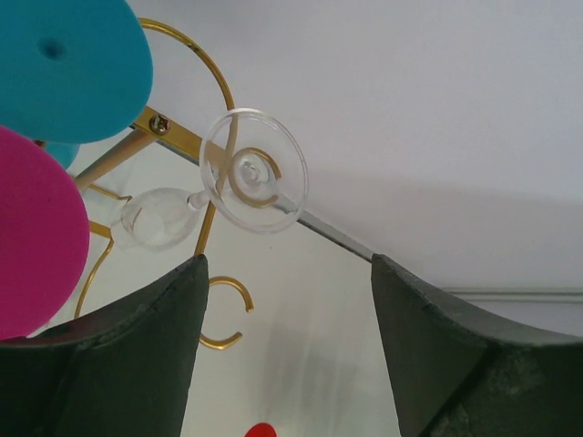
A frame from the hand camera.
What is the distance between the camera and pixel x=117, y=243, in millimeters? 453mm
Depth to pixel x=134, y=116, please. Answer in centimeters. 14.8cm
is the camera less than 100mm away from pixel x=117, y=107 No
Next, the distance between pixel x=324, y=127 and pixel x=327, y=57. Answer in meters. 0.109m
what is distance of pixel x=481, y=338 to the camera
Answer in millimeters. 64mm
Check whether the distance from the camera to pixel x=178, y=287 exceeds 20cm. No
